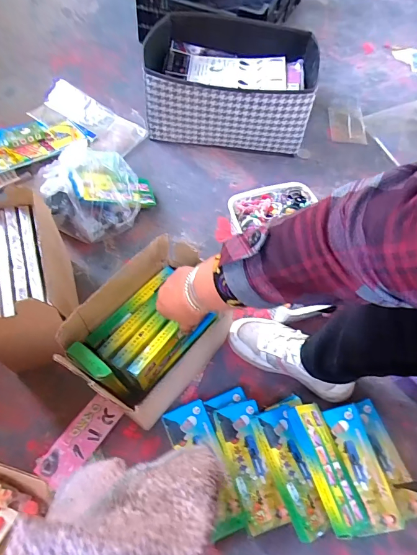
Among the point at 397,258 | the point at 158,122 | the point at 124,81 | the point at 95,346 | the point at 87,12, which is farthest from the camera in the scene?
the point at 87,12

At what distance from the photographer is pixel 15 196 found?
62.2 centimetres

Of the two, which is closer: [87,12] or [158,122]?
[158,122]

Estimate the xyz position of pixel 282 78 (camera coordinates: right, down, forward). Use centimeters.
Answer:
(21.3, -57.0, 105.3)

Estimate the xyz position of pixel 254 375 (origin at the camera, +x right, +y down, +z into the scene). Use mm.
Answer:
(86, 186, 697)

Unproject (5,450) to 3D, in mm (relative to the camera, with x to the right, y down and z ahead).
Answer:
(-324, 278, 588)

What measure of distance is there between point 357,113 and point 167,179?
2.140 feet

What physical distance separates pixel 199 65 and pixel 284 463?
3.516 ft

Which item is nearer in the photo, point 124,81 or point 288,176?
point 288,176

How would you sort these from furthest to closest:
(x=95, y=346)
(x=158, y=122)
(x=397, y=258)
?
1. (x=158, y=122)
2. (x=95, y=346)
3. (x=397, y=258)

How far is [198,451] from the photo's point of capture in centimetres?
19.6

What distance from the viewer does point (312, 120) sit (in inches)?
43.01

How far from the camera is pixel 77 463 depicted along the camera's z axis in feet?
1.913

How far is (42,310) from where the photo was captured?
0.523 m

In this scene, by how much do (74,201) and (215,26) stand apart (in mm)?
715

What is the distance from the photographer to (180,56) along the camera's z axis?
1.098 m

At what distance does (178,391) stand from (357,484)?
1.064 feet

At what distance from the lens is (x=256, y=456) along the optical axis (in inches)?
22.84

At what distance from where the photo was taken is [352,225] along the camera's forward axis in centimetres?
28.5

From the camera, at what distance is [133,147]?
1004mm

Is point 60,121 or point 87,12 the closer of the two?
point 60,121

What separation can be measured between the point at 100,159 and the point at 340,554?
2.719ft

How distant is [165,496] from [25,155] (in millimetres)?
971
